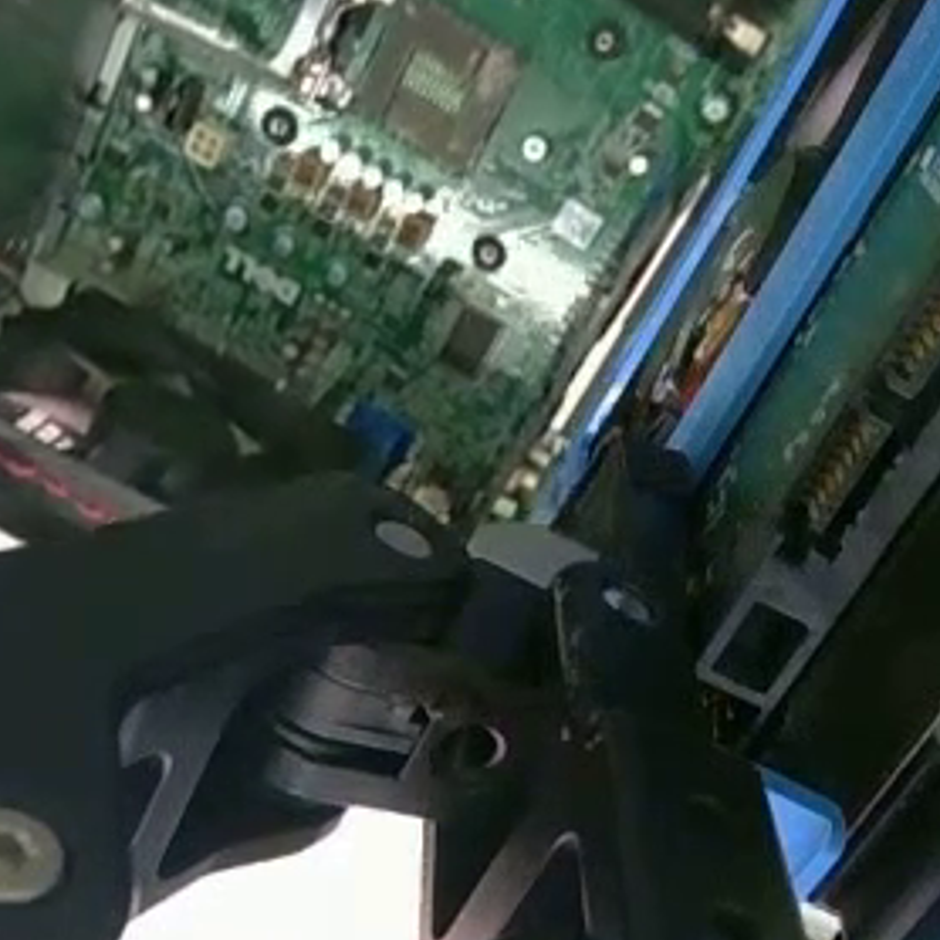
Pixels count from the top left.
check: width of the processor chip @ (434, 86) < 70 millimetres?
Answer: yes
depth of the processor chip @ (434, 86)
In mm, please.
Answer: 409
